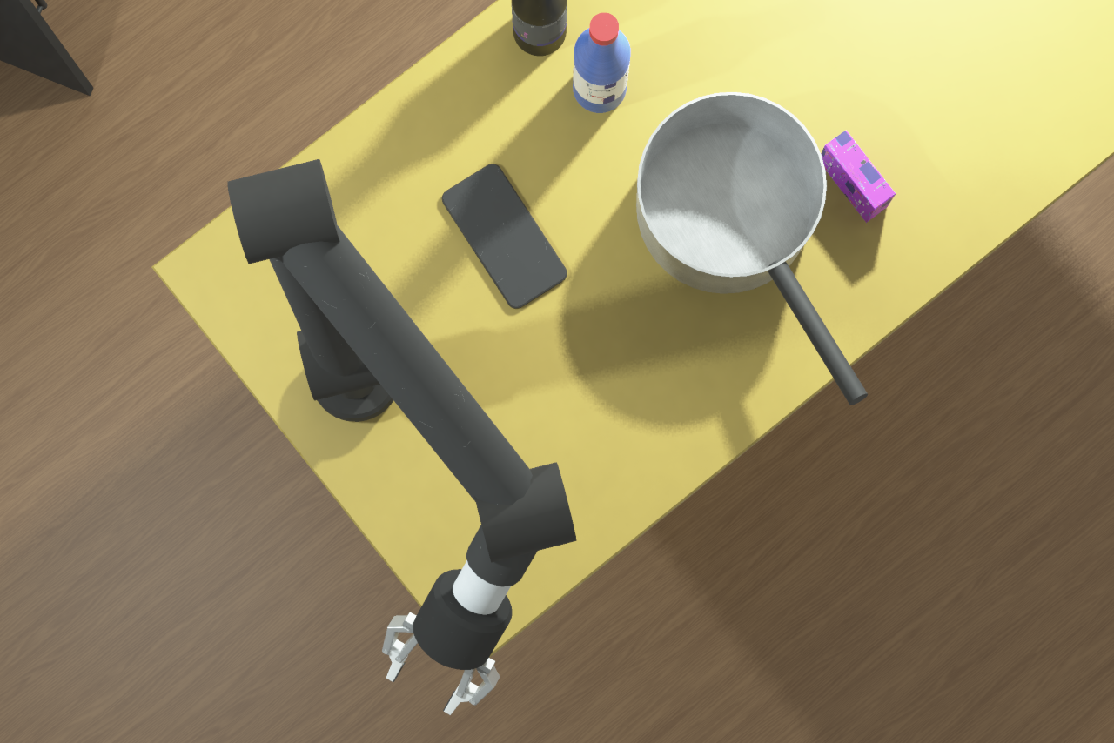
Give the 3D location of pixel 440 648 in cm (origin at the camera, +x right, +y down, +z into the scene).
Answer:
(-10.9, 25.9, 221.7)

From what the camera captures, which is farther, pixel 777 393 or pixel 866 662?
pixel 866 662

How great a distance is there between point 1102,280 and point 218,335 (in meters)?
1.511

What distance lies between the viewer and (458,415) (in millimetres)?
2090

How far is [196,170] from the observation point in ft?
11.647

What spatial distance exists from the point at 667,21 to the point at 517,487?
29.09 inches

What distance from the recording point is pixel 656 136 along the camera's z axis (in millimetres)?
2525

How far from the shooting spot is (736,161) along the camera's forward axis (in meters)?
2.619

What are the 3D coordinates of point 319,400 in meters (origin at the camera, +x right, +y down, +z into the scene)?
(-0.255, 0.031, 2.550)

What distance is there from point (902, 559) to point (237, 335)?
4.142 ft

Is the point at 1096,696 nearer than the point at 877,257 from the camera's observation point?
No

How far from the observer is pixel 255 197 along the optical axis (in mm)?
1998

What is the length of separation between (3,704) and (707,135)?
1.467 m

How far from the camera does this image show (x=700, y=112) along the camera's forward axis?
101.02 inches

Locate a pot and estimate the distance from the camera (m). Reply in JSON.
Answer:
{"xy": [737, 205], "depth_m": 2.612}

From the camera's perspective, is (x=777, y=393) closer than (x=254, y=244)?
No

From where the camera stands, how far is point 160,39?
3580 millimetres

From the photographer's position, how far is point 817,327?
2465mm

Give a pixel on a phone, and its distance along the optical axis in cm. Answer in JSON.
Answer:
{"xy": [504, 236], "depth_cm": 260.2}
